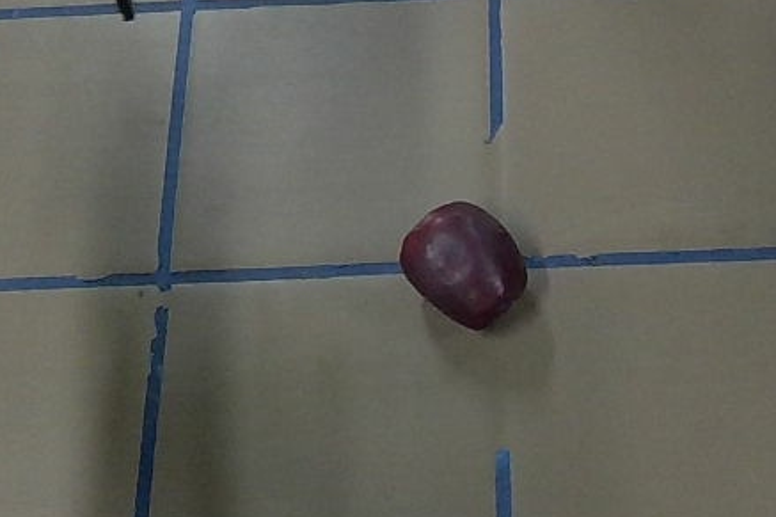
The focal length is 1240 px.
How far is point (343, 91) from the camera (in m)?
0.953
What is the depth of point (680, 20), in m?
0.956
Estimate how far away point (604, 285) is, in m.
0.870
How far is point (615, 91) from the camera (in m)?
0.940
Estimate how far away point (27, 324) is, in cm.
88.4
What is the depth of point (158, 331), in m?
0.873
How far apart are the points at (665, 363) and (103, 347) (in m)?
0.392
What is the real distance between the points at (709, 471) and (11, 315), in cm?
50.2
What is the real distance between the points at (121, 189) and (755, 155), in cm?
47.0
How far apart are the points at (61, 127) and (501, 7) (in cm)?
35.3
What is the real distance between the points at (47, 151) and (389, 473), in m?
0.371
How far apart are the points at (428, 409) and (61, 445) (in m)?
0.253
